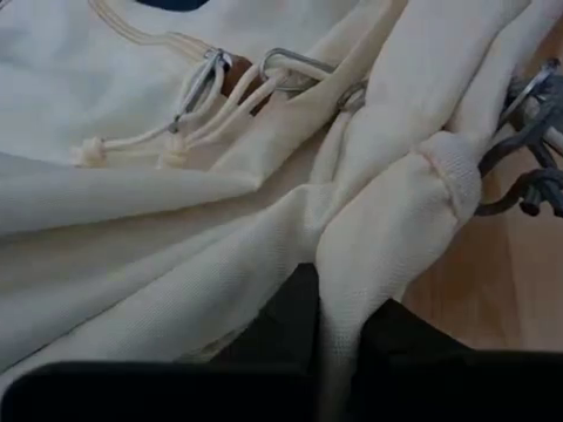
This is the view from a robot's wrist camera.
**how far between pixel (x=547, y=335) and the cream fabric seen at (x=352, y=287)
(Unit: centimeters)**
Estimated: 12.8 centimeters.

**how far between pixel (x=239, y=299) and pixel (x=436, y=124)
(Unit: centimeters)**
Estimated: 7.3 centimeters.

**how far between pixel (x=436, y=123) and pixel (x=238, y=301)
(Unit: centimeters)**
Estimated: 7.4 centimeters.

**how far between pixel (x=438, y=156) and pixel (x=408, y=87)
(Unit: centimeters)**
Estimated: 2.6 centimeters.

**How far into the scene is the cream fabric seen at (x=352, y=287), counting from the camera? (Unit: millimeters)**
Roughly 82 millimeters from the viewpoint.

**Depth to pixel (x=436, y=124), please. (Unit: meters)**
Maybe 0.102 meters.

